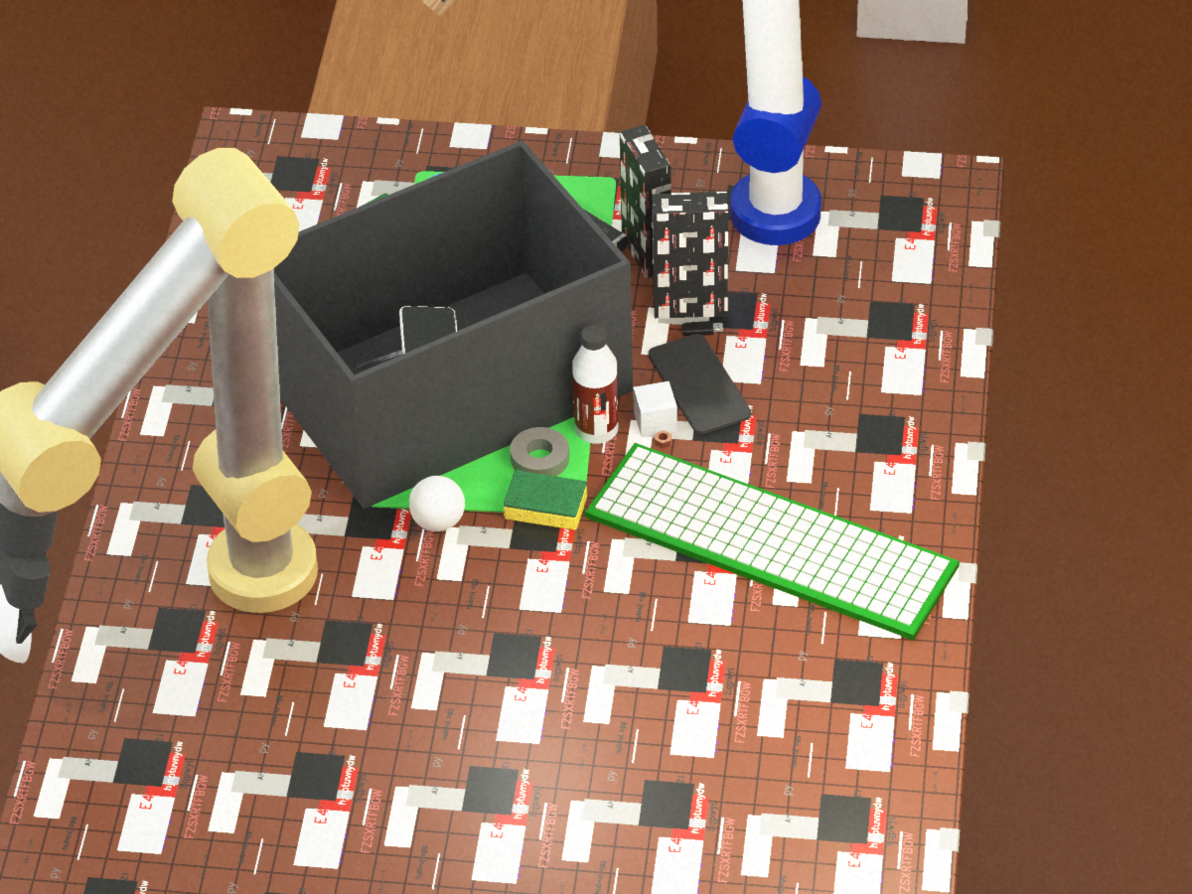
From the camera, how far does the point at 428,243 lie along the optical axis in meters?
4.759

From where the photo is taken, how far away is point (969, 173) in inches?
197.27

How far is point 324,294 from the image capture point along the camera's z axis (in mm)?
4717

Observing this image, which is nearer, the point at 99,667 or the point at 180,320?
the point at 180,320

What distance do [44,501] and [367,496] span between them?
55.1 centimetres

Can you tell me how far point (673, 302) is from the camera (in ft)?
15.793

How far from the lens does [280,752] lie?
4.358m

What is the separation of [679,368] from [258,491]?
648 mm

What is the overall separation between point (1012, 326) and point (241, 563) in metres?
1.986

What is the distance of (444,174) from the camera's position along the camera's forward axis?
4.700 m

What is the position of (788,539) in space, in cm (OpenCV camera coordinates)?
(22.9, 11.1, 454.8)

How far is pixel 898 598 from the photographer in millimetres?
4477

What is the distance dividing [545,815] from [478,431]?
561 mm

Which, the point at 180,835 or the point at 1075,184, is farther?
the point at 1075,184

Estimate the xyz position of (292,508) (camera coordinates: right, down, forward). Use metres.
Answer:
(-0.351, 0.071, 4.416)

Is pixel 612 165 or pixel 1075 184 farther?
pixel 1075 184

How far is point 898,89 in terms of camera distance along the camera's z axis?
6.519 m

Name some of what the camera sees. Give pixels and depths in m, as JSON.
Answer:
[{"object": "cube", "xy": [655, 408], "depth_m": 4.662}, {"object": "ball", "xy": [436, 503], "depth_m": 4.539}]
